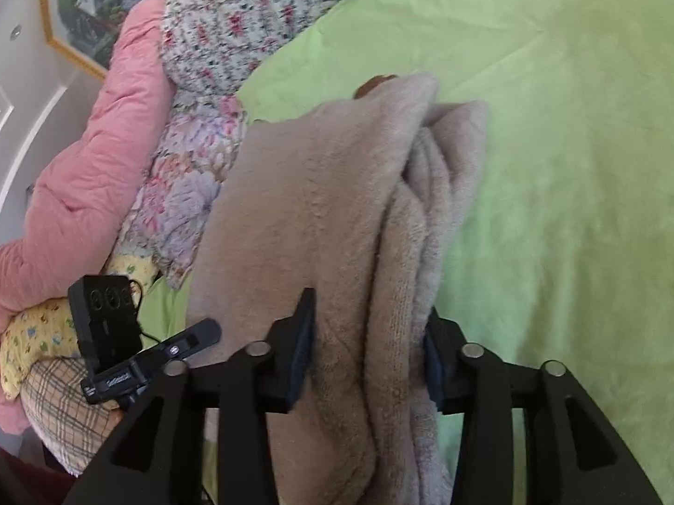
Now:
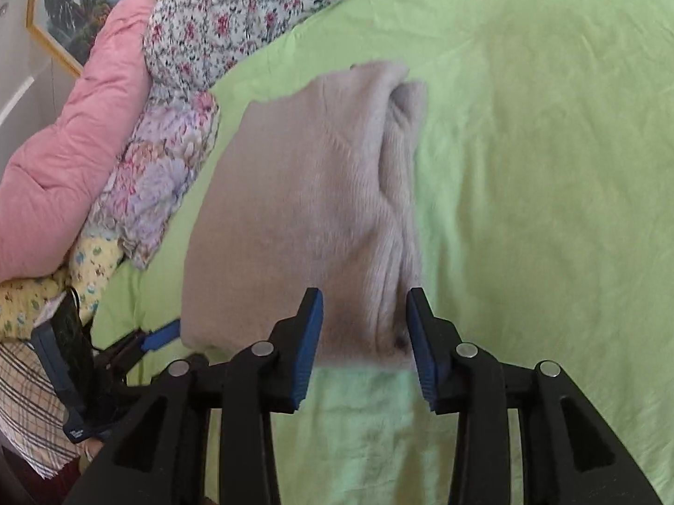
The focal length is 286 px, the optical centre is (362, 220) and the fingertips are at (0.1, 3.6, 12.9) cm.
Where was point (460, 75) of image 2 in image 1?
[538, 90]
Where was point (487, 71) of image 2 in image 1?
[576, 84]
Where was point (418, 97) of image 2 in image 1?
[474, 128]
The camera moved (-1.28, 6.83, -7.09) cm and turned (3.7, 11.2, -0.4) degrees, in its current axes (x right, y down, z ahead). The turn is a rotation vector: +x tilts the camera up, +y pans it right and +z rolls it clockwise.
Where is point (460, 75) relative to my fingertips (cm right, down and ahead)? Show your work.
Match in image 1: (538, 90)
Lens distortion: too large to triangulate
Depth by eye ~ 23.6 cm
Right of the camera ~ 9.4 cm
Down from the camera ~ -13.9 cm
From the fingertips = (right, down, depth) - fingertips = (9.4, -13.9, 23.6) - (0.1, 3.6, 12.9) = (9.3, -17.5, 10.7) cm
If I closed now, would that point be between the fingertips? no
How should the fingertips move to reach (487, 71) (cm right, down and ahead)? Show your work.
Match in image 1: (576, 84)
Lens distortion: too large to triangulate
Depth by eye ~ 21.5 cm
Right of the camera ~ 11.3 cm
Down from the camera ~ -13.5 cm
From the fingertips = (right, down, depth) - fingertips = (11.3, -13.5, 21.5) - (0.1, 3.6, 12.9) = (11.2, -17.1, 8.6) cm
If I closed now, would that point be between the fingertips? no
